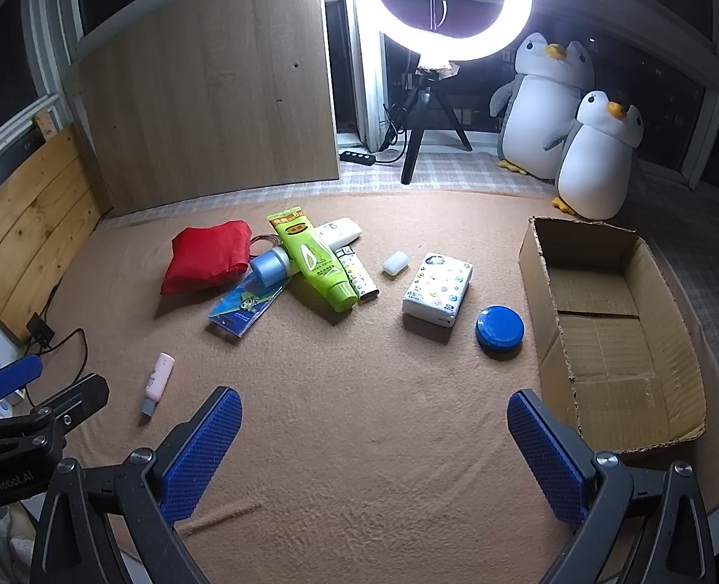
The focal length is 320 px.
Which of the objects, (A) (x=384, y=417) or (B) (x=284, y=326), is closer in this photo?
(A) (x=384, y=417)

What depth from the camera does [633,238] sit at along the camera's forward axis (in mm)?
285

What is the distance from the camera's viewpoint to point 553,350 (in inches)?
9.08

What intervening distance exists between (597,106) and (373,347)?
43.5 cm

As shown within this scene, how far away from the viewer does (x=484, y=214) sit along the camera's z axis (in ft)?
1.38

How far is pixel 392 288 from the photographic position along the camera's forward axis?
35.1 cm

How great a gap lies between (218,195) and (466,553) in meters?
0.65

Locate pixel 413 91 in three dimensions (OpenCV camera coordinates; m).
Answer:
(0.087, -0.336, 0.448)

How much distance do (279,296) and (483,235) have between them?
0.27 metres

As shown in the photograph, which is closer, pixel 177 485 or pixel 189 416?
pixel 177 485

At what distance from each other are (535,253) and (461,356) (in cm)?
13.1

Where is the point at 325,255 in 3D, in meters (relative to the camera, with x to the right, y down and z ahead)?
(-0.039, -0.041, 0.354)

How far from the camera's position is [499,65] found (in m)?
0.45

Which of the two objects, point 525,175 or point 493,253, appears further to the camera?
point 525,175

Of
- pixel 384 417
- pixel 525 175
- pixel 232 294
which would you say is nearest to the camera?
pixel 384 417

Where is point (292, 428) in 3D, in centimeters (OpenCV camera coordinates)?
(-6.0, 12.1, 26.0)

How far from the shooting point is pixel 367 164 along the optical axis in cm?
54.9

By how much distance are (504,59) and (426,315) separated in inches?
20.55

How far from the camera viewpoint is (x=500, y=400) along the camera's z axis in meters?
0.25

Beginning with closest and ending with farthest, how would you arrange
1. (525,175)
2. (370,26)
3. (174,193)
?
1. (370,26)
2. (525,175)
3. (174,193)

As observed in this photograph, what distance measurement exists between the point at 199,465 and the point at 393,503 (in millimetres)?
191

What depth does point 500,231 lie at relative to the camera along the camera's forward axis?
1.297 ft

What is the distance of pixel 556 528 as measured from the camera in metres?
0.17
